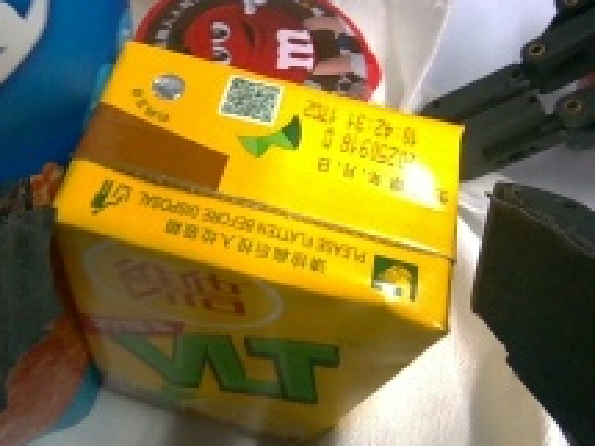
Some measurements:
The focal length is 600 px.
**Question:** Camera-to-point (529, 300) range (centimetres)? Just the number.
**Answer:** 9.0

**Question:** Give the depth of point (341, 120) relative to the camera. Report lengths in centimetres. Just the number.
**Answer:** 10.6

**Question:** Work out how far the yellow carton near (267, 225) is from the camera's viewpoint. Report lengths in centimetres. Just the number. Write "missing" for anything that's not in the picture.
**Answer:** 9.5

